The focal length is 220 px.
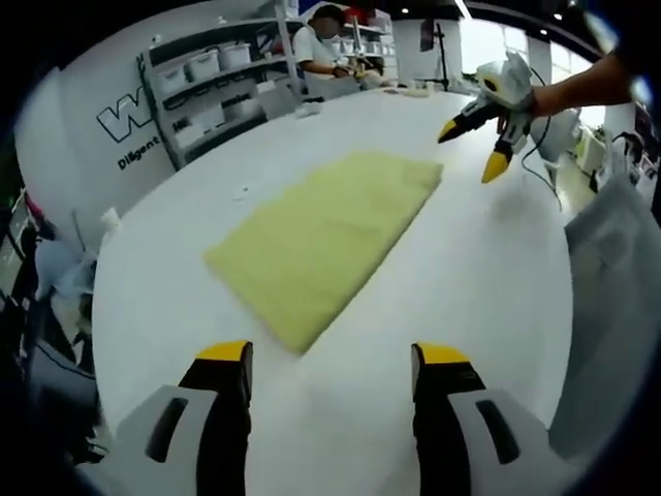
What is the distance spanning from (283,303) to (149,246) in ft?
1.268

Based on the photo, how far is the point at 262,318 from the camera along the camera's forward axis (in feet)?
0.682

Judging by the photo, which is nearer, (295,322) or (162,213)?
(295,322)

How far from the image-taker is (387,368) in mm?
160

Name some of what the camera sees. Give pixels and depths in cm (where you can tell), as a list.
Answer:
- white table [454,279]: 20.7 cm
- person [325,47]
- folded yellow-green garment [321,233]: 28.0 cm

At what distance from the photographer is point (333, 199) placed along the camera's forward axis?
330 mm

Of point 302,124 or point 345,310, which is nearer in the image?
point 345,310

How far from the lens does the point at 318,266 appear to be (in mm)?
241

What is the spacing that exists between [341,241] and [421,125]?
1.870 ft

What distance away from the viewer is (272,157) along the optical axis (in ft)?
1.750

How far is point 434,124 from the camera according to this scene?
1.937 feet

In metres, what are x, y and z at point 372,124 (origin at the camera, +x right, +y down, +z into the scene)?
(0.123, -0.400, 0.629)

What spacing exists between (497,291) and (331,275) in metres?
0.184

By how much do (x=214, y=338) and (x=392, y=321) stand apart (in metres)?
0.187

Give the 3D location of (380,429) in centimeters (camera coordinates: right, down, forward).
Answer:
(3.6, 14.1, 12.3)

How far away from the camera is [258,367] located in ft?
0.571

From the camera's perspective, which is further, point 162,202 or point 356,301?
point 162,202

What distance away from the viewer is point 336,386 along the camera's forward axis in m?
0.155
